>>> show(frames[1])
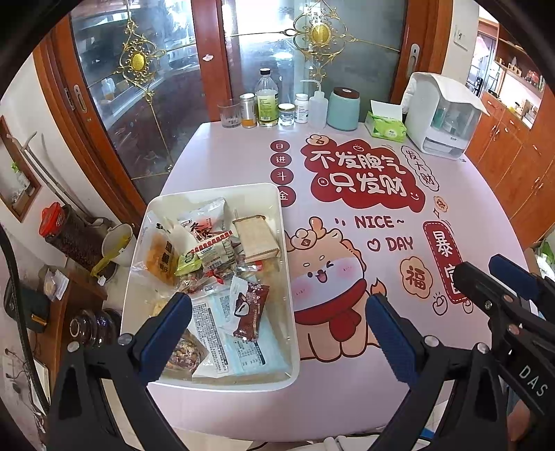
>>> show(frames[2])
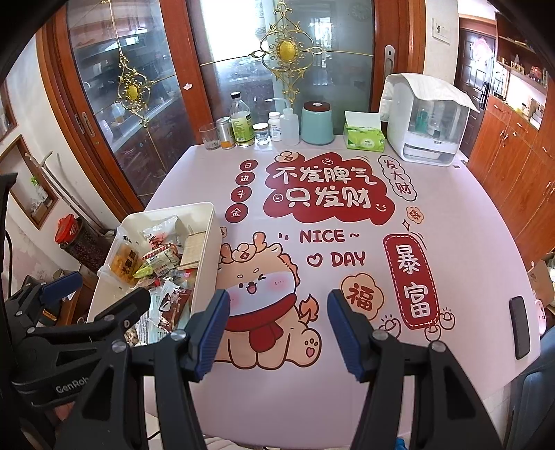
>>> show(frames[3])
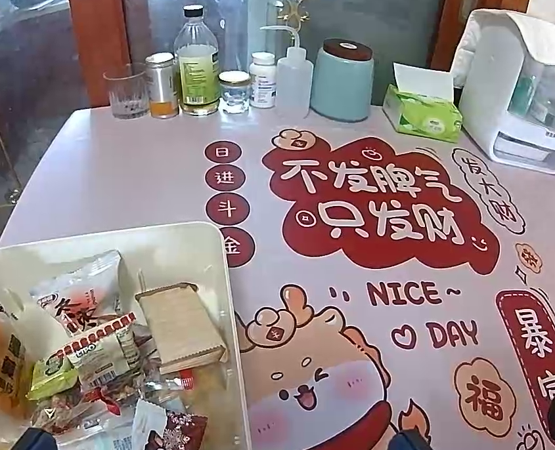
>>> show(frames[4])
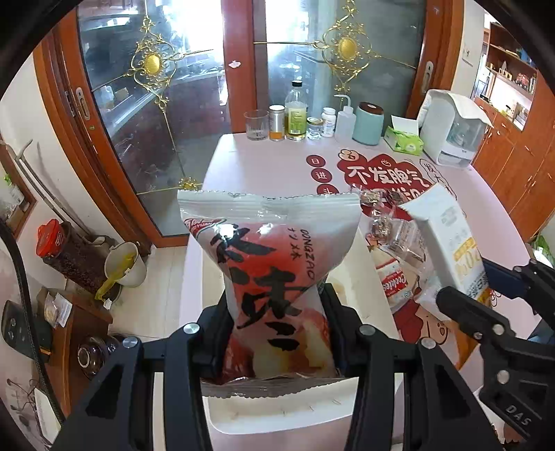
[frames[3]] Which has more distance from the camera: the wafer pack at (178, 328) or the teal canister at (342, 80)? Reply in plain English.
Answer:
I think the teal canister.
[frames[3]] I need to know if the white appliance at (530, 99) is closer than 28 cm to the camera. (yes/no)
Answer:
no
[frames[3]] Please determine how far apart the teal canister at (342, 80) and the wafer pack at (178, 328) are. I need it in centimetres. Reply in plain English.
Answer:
My estimate is 52.5 cm.
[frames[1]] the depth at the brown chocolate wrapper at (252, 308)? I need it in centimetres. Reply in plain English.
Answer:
About 26.8 cm.
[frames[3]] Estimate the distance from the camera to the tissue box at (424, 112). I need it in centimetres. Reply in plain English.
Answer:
It's about 69.3 cm away.
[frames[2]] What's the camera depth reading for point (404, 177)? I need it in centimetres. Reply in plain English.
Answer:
About 53.3 cm from the camera.
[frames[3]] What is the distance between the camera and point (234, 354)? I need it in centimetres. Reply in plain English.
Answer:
27.6 cm or so.
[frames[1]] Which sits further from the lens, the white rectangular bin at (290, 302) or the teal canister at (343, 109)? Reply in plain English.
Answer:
I'd go with the teal canister.
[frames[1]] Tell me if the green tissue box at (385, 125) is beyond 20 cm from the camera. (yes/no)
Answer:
yes
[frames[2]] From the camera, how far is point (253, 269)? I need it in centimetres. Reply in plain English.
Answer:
The depth is 40.0 cm.
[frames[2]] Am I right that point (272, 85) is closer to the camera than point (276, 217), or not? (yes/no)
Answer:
no
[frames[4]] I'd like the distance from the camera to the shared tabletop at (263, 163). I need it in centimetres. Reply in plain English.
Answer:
The depth is 57.0 cm.
